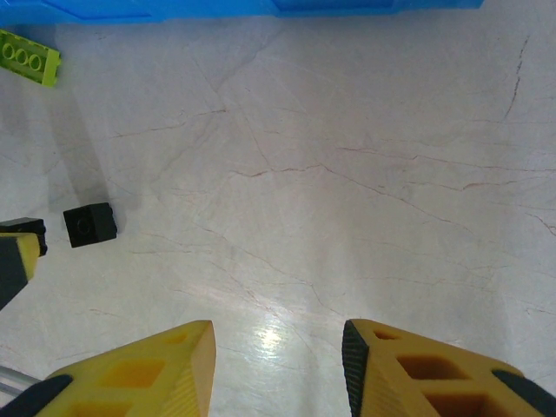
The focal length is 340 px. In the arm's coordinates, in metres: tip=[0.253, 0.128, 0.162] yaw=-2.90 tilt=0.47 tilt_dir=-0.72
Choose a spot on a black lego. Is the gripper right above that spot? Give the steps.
Black lego: pixel (89, 224)
Going straight down, the gripper lands at: (339, 243)
Gap right in the image ~ -0.197 m
Gap up in the image ~ 0.010 m
Image right, in the arm's axes = (cos(yaw), sin(yaw)) = (cos(-2.90), sin(-2.90)) = (-0.971, -0.239)
Image up, in the arm's axes = (-sin(yaw), cos(yaw)) = (0.239, -0.971)
Move = gap right * image right + gap up * image up = -0.197 * (-0.971, -0.239) + 0.010 * (0.239, -0.971) = (0.194, 0.037) m
New position = tip + move = (0.253, 0.128) + (0.194, 0.037) = (0.447, 0.165) m
Distance to move = sqrt(0.194**2 + 0.037**2) = 0.197 m
Lined up (within 0.02 m)? 0.197 >= 0.02, so no
